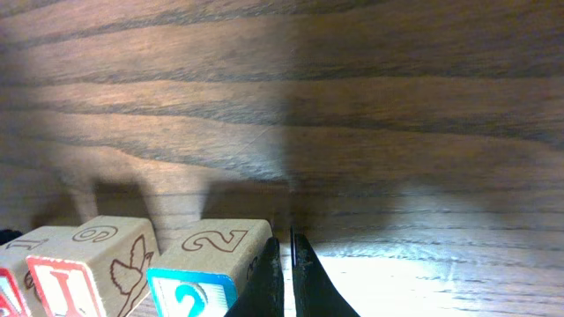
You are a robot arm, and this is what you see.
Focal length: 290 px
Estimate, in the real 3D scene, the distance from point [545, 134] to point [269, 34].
That's roughly 0.08 meters.
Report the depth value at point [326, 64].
Somewhere near 0.08 meters.
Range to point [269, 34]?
Its depth is about 0.08 meters.
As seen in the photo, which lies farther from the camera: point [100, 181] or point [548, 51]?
Point [100, 181], it's more distant.
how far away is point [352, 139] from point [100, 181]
They're about 0.11 meters apart.
